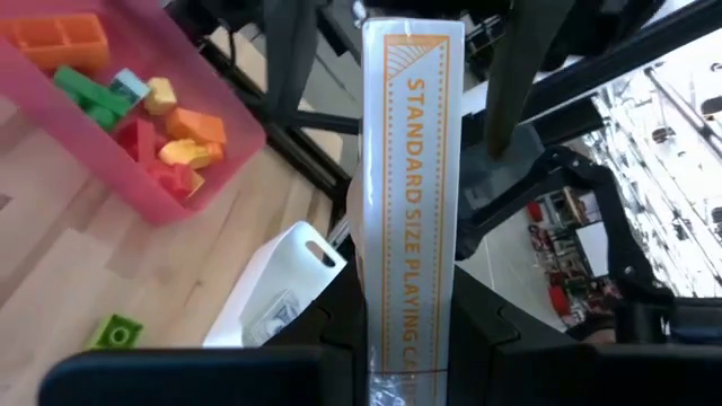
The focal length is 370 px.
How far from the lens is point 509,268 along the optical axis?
439.4 cm

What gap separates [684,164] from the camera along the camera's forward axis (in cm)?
378.4

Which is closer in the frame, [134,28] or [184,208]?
[184,208]

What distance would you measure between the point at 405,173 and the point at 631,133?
5.401 metres

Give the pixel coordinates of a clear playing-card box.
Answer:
(408, 193)

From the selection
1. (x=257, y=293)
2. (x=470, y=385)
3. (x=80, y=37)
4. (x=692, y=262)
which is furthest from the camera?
(x=692, y=262)

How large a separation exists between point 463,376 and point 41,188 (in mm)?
402

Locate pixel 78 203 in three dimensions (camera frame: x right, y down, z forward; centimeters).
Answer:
(-27.2, -0.3, 34.4)

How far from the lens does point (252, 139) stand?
1.624ft

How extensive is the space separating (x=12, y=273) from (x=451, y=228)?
1.214 ft

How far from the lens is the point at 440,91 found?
0.068 metres

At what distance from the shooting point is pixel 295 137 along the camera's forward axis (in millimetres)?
642

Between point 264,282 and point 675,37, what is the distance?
58.0cm

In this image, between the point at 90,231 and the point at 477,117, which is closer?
the point at 90,231

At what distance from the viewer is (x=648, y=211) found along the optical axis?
418.4 cm

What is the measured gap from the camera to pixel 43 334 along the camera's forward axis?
0.950 ft

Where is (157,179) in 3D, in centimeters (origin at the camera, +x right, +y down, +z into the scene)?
(-20.5, -2.6, 36.1)

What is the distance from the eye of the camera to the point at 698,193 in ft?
11.958
